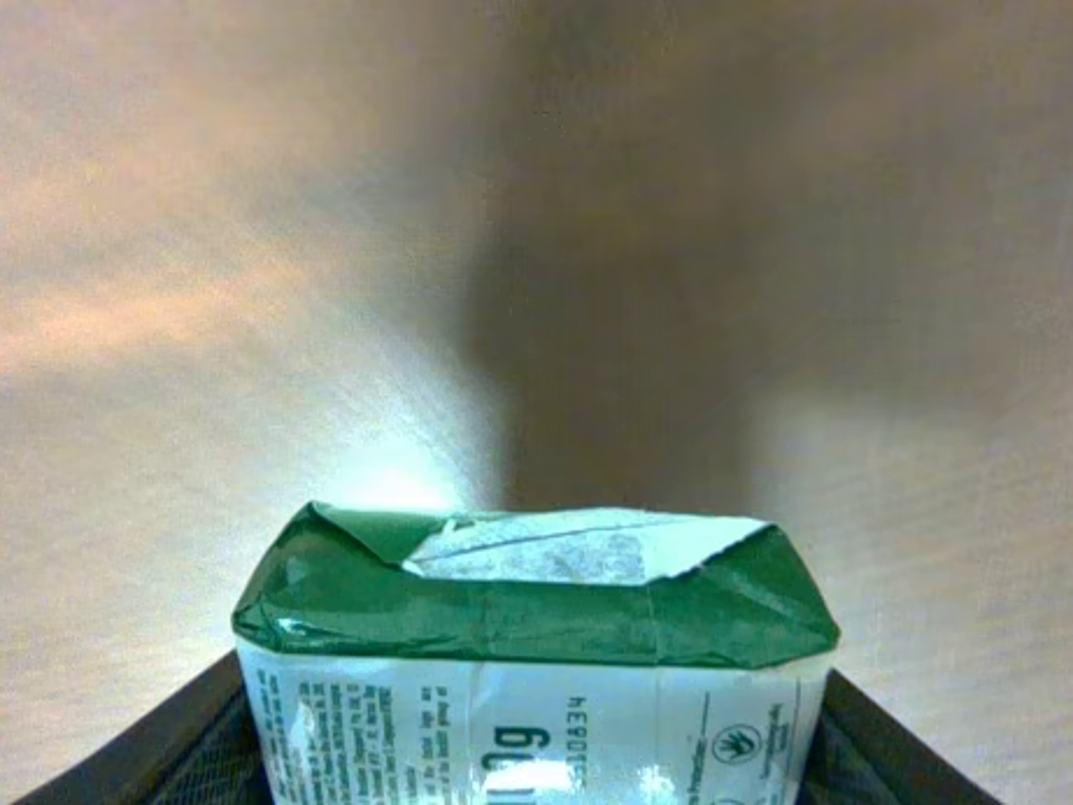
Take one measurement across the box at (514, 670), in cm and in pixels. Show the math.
Real span ≈ 5.3 cm
Endpoints: (243, 670), (827, 670)
Span in the image = 827 − 243 = 584 px
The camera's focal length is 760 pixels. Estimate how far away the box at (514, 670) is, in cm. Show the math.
Distance = focal length × real span / span in the image = 760 × 5.3 / 584 = 6.9 cm
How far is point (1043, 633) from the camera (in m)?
0.15
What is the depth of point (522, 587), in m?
0.07
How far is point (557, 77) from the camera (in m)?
0.14
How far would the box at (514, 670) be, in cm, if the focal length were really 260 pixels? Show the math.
Distance = focal length × real span / span in the image = 260 × 5.3 / 584 = 2.4 cm
